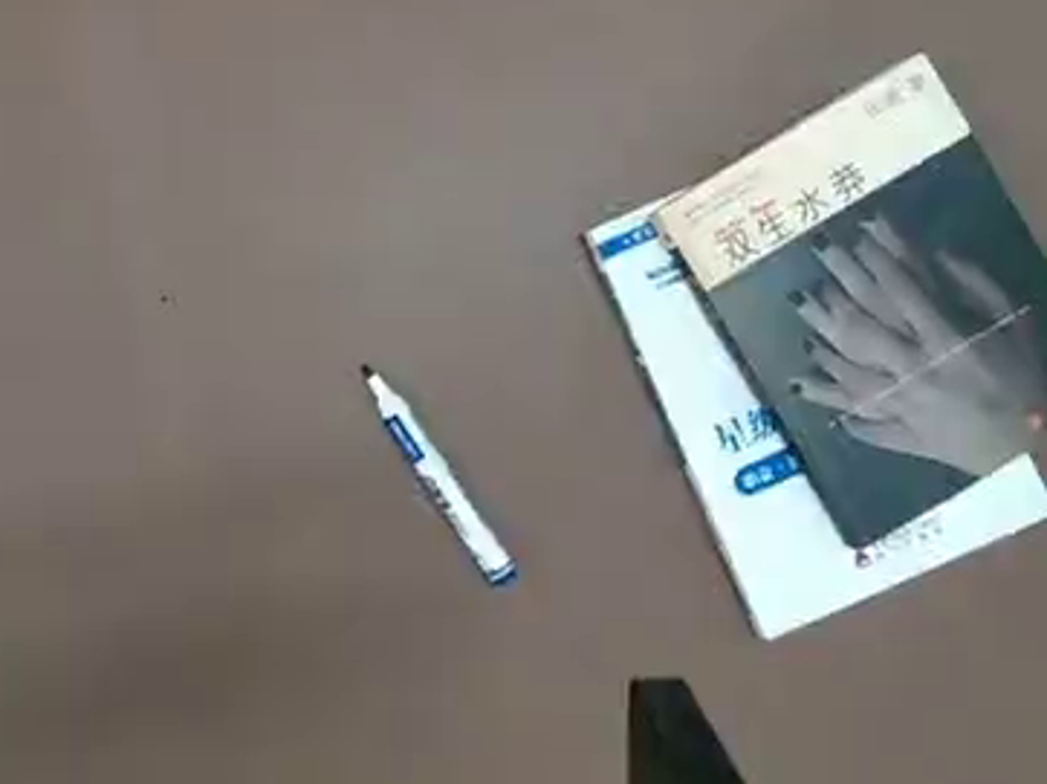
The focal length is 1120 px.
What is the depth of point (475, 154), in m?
0.614
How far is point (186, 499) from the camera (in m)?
0.605
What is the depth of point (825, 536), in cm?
59.9
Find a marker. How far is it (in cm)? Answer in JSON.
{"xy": [435, 475], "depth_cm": 59.5}
